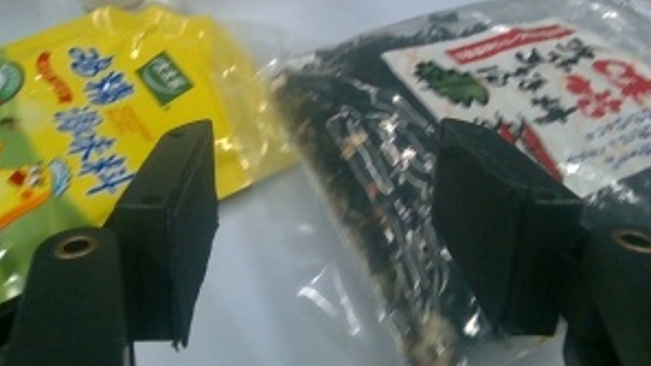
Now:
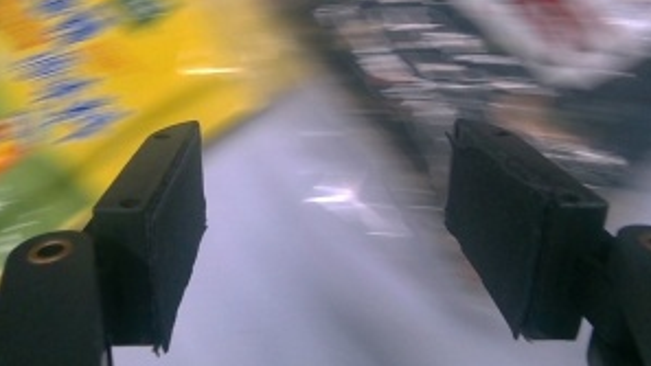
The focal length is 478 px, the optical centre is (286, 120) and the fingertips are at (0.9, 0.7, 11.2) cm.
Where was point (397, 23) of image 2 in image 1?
[388, 140]
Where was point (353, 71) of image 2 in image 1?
[343, 175]
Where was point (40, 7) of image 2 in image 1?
[77, 66]
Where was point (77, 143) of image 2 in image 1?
[99, 197]
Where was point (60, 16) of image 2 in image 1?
[93, 77]
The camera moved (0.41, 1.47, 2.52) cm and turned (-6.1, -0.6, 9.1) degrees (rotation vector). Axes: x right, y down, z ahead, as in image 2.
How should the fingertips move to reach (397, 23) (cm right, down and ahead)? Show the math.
Match in image 1: (388, 140)
Lens distortion: small
With the camera's turn undone = (388, 140) rotated by (6.1, 0.6, -9.1) degrees = (391, 72)
Disparity in y = 72 - 23 = 49 px
Pixels from centre = 72 - 120 = -48 px
Depth = (focal length * move down - pixels from centre * move ahead) / disparity = (478 * 1.47 - (-48) * 2.52) / 49 = (702.66 - (-120.96)) / 49 = 823.62 / 49 = 16.8 cm
Right of the camera = (x - centre x) * depth / focal length = (397 - 286) * 16.8 / 478 = 3.9 cm
Down from the camera = (y - centre y) * depth / focal length = (23 - 120) * 16.8 / 478 = -3.4 cm
From the fingertips = (right, down, depth) - fingertips = (3.9, -3.4, 16.8) - (0.9, 0.7, 11.2) = (3.0, -4.1, 5.6) cm
Between the fingers? no
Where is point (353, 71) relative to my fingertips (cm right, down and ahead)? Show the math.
Match in image 1: (343, 175)
Lens distortion: small
With the camera's turn undone = (343, 175) rotated by (6.1, 0.6, -9.1) degrees = (352, 114)
Disparity in y = 114 - 71 = 43 px
Pixels from centre = 114 - 120 = -6 px
Depth = (focal length * move down - pixels from centre * move ahead) / disparity = (478 * 1.47 - (-6) * 2.52) / 43 = (702.66 - (-15.12)) / 43 = 717.78 / 43 = 16.7 cm
Right of the camera = (x - centre x) * depth / focal length = (353 - 286) * 16.7 / 478 = 2.3 cm
Down from the camera = (y - centre y) * depth / focal length = (71 - 120) * 16.7 / 478 = -1.7 cm
From the fingertips = (right, down, depth) - fingertips = (2.3, -1.7, 16.7) - (0.9, 0.7, 11.2) = (1.4, -2.4, 5.5) cm
Between the fingers? no
